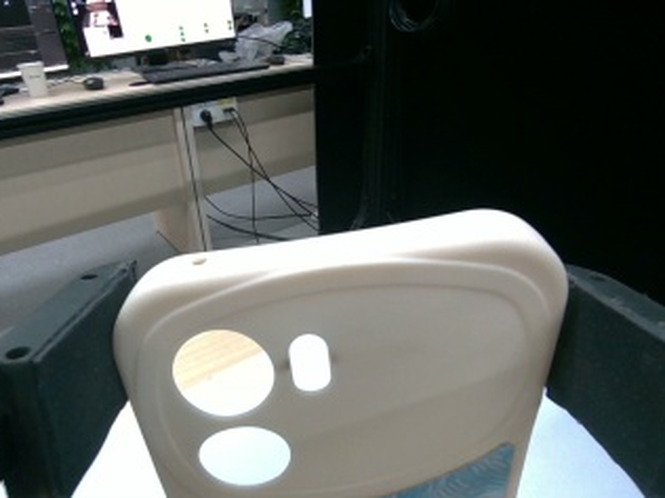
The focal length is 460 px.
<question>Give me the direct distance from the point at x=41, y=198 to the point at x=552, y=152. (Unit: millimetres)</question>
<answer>1447 millimetres</answer>
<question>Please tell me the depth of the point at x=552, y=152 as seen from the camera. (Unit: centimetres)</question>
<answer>106.8 centimetres</answer>
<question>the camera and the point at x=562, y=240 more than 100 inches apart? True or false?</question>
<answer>False</answer>
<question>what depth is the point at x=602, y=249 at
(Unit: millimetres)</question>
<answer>1048 millimetres</answer>
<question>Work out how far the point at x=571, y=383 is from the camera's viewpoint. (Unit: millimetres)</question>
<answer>89 millimetres</answer>
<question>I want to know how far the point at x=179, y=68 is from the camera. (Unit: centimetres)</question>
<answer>160.6 centimetres</answer>
